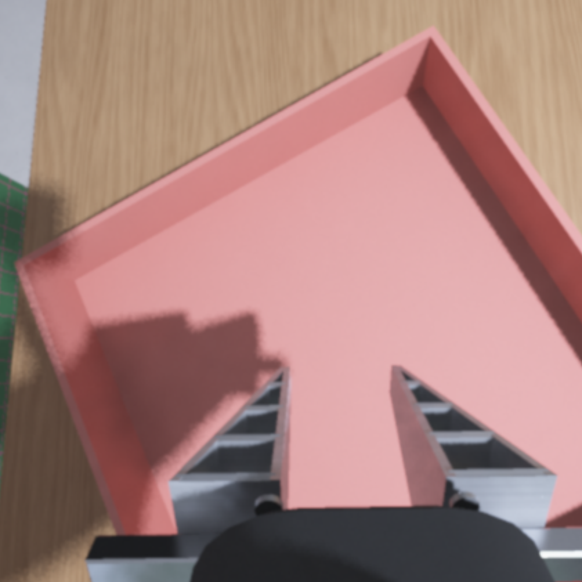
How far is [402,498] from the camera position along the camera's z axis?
9.56 inches

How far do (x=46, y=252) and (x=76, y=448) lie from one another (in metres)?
0.116

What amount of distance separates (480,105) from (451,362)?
0.131 metres

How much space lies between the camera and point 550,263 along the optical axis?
0.239 m

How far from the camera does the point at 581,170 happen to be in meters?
0.256

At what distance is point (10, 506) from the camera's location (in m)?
0.284

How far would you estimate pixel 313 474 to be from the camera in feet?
0.830

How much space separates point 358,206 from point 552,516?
7.39 inches

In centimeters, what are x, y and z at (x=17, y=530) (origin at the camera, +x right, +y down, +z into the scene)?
(-15.7, 13.7, 28.1)

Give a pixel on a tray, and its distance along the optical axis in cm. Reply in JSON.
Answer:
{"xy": [355, 289], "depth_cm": 26.5}

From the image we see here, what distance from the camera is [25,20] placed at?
1121 millimetres

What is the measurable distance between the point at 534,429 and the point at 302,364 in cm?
12.4

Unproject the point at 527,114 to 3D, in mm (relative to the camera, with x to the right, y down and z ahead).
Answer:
(137, -102, 267)

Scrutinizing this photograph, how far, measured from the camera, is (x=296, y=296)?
271mm

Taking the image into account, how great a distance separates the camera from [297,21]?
30.4 cm
